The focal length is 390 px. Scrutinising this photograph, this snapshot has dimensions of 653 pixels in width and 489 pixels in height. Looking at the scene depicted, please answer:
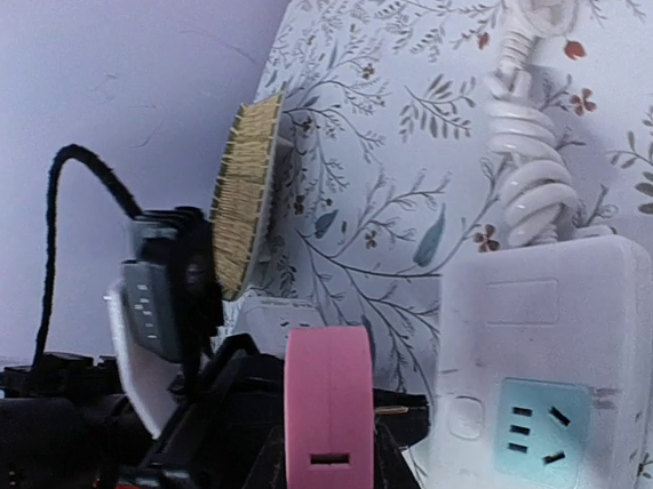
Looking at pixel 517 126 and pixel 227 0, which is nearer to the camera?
pixel 517 126

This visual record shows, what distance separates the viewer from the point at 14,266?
0.498 metres

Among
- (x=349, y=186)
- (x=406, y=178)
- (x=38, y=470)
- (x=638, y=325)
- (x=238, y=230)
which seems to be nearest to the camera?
(x=638, y=325)

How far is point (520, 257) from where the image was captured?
119 mm

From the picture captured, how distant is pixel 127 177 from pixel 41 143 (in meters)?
0.146

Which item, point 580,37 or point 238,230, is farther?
point 238,230

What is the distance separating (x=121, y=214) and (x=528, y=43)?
57.9 centimetres

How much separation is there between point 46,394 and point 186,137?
0.434 metres

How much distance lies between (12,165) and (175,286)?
0.533 meters

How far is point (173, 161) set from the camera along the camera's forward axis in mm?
550

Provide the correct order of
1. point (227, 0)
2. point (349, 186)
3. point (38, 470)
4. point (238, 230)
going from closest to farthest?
point (38, 470) → point (349, 186) → point (238, 230) → point (227, 0)

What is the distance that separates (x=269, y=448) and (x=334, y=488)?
0.74 inches

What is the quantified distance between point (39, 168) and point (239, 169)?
1.070 ft

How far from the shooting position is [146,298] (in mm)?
122

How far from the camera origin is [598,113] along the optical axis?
0.402 feet

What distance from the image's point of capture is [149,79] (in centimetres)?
48.1

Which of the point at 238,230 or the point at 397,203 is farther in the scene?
the point at 238,230

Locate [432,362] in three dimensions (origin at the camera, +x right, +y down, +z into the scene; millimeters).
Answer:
(53, 59, 184)

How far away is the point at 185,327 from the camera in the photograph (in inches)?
5.14

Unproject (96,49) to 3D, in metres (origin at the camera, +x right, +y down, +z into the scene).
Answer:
(-0.317, -0.268, 0.427)

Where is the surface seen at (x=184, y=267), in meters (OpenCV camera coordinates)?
(-0.049, 0.008, 0.128)

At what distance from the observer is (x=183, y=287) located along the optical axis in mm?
128

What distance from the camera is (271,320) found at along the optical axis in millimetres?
245
